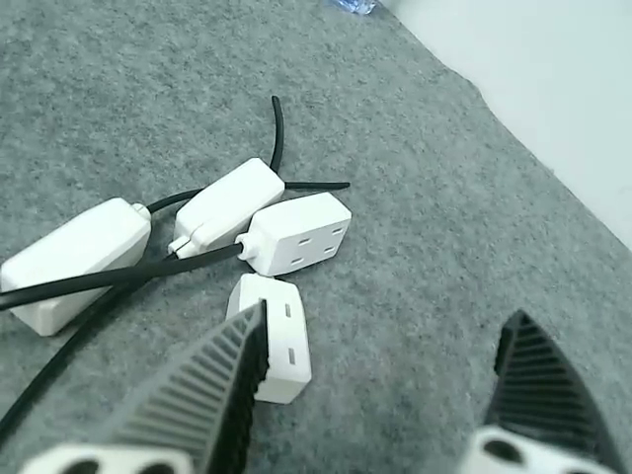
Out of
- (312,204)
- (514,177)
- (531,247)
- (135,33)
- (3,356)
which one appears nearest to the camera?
(3,356)

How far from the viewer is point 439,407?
0.220 m

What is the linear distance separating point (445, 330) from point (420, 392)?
4.3cm

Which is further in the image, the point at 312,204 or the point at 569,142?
the point at 569,142

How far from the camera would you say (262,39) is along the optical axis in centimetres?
30.3

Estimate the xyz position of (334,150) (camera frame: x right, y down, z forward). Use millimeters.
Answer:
(13, -55, 279)

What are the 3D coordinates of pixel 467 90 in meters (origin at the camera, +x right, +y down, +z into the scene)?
(0.139, -0.134, 0.403)

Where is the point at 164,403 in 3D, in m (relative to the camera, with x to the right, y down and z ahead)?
(-0.028, 0.031, 0.085)

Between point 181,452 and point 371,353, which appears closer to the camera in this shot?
point 181,452

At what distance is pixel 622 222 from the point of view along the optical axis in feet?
1.315

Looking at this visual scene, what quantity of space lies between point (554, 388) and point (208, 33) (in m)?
0.274

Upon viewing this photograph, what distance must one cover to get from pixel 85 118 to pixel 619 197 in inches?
16.49

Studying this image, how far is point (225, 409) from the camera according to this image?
0.085 meters

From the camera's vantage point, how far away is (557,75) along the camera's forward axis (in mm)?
374

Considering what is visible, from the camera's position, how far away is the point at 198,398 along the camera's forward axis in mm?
87

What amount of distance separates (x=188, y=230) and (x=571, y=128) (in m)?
0.357

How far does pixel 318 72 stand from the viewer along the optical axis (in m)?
0.313

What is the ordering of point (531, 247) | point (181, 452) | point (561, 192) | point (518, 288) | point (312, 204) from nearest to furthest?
point (181, 452) → point (312, 204) → point (518, 288) → point (531, 247) → point (561, 192)

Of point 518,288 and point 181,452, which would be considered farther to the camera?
point 518,288

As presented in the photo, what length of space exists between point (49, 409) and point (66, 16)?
0.198m

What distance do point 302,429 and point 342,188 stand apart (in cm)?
13.7

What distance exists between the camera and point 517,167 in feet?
1.261

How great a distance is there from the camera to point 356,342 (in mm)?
215
